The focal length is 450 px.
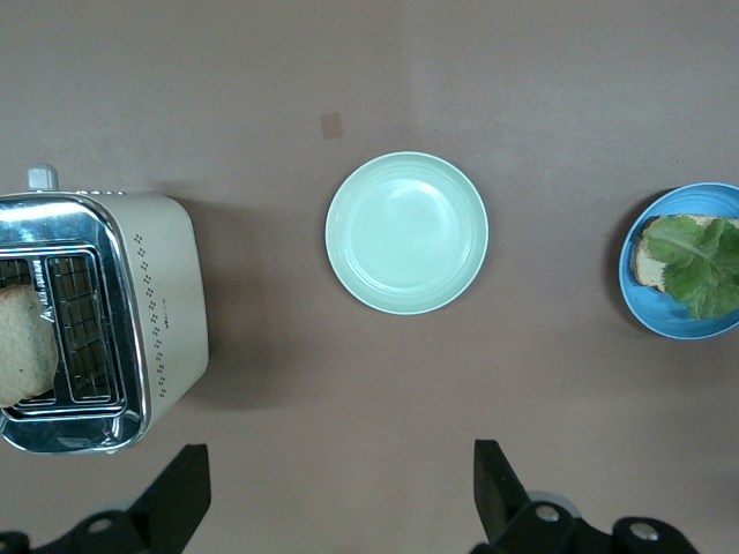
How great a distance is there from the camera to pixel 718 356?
602 mm

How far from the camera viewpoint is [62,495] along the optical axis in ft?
2.11

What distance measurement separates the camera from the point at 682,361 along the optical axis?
0.60 meters

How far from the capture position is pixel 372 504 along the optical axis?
646 millimetres

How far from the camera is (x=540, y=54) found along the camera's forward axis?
1.747ft

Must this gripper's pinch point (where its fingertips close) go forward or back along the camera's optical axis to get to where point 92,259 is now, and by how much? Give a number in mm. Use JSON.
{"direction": "forward", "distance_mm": 228}

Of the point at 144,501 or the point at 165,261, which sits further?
the point at 165,261

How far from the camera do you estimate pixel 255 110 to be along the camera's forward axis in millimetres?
544

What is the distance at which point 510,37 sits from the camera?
52.9cm

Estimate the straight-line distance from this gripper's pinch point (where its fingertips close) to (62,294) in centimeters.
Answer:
37.0

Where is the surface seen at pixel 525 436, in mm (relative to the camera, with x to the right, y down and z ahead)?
(214, 218, 625)

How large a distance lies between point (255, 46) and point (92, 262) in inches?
12.46

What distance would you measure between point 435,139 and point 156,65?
34.9 centimetres

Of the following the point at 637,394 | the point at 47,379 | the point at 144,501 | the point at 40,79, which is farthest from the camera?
the point at 637,394

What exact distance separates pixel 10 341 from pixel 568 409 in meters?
0.65

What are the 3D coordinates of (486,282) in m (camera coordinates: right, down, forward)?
(0.148, 0.000, 0.584)

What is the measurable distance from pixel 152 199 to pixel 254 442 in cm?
35.3

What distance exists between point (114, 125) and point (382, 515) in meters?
0.64

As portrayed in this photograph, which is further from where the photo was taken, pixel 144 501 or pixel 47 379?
pixel 47 379

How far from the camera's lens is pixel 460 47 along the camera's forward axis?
53.1 centimetres

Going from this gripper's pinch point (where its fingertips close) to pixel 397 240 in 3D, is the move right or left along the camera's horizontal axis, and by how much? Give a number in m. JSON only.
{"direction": "right", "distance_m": 0.041}

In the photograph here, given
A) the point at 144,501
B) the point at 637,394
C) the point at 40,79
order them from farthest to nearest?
the point at 637,394
the point at 40,79
the point at 144,501

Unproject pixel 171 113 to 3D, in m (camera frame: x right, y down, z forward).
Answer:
(-0.247, -0.206, 0.545)

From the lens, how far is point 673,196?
556 mm

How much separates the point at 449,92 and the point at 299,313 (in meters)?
0.34

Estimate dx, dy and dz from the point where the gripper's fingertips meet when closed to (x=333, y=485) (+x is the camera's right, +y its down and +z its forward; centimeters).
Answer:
(-4.7, 23.0, 47.6)

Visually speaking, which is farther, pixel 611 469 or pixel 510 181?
pixel 611 469
